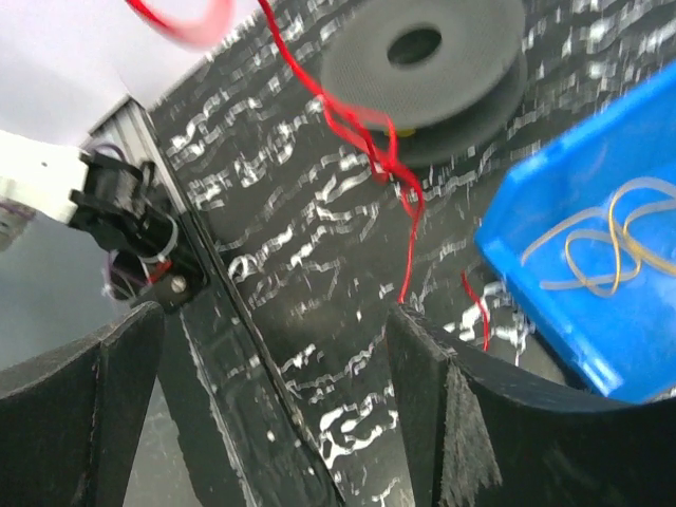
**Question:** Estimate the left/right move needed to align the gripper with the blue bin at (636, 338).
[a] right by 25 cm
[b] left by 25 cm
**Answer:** [a] right by 25 cm

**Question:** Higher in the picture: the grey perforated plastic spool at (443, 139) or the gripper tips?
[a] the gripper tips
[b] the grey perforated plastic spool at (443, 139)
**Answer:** [b] the grey perforated plastic spool at (443, 139)

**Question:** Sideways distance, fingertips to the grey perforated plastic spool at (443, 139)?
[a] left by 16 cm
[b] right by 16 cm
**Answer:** [b] right by 16 cm

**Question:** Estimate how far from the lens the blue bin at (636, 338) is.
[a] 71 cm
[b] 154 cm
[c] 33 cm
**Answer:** [c] 33 cm

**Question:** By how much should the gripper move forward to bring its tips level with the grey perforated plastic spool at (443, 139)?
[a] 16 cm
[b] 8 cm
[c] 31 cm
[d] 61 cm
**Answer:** [c] 31 cm

